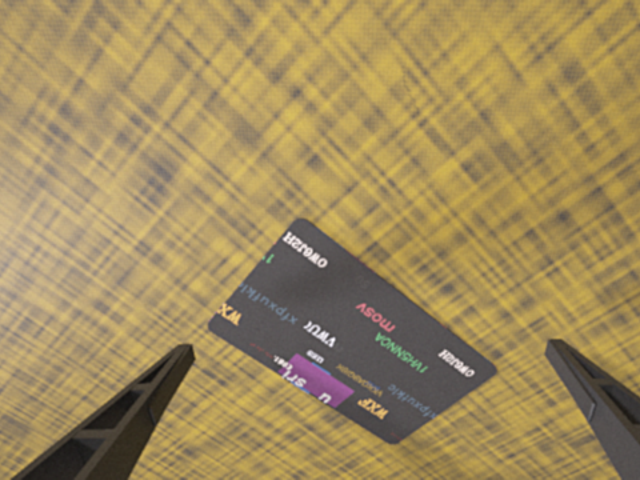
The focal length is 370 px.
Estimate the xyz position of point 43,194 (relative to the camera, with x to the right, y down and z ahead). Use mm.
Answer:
(-78, -13, 116)

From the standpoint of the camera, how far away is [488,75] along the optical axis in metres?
0.08

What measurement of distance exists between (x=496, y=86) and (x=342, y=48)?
0.125ft

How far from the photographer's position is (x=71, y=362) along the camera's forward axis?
14.5 centimetres

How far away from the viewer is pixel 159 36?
9.3cm

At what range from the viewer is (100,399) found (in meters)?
0.15

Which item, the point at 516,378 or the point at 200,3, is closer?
the point at 200,3

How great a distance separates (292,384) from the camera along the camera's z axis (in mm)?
136

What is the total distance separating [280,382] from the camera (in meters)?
0.14

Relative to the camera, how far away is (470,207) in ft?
0.32

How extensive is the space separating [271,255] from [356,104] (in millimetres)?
50

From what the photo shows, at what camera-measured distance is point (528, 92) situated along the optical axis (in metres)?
0.08

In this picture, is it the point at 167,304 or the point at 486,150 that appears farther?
the point at 167,304

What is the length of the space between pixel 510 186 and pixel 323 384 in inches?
3.59

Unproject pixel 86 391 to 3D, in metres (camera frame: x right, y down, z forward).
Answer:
(-0.087, 0.057, 0.151)

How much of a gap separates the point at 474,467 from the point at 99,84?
0.593 feet
